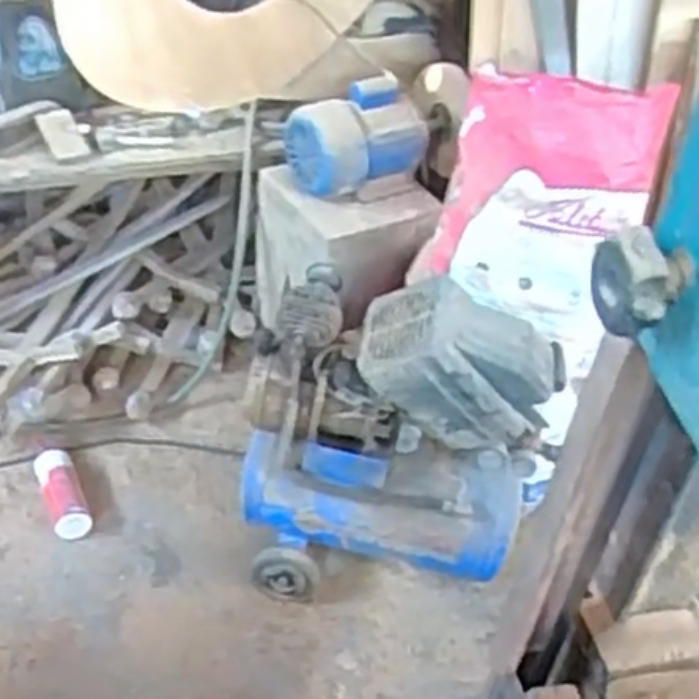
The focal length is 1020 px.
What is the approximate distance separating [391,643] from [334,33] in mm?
1092

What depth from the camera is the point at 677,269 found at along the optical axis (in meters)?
0.443

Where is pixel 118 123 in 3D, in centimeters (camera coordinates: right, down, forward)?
(-43.2, -42.1, 198.1)

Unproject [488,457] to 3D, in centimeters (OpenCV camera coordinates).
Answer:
(22.5, 17.5, 163.0)

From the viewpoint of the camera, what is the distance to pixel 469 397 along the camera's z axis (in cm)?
150.5

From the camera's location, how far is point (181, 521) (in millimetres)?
1839

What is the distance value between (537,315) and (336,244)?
0.398 metres

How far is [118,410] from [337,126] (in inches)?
27.89

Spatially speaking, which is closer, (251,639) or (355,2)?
(251,639)

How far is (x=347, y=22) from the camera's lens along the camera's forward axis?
1.956 metres

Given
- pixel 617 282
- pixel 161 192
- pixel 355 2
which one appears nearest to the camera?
pixel 617 282

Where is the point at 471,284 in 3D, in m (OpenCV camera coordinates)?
(0.208, -0.109, 1.737)

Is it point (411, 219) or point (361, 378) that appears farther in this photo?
point (411, 219)

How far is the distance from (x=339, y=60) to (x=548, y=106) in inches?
17.99

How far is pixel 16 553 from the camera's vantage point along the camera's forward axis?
1.785 metres

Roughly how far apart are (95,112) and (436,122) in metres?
0.640

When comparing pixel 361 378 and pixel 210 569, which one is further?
pixel 210 569

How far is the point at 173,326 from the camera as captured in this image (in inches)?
86.42

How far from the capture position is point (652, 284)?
419 millimetres

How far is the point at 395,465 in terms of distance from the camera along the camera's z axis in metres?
1.684

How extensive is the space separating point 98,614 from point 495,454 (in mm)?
724

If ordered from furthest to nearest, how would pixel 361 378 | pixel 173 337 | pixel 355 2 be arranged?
pixel 173 337 → pixel 355 2 → pixel 361 378

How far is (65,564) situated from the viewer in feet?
5.789
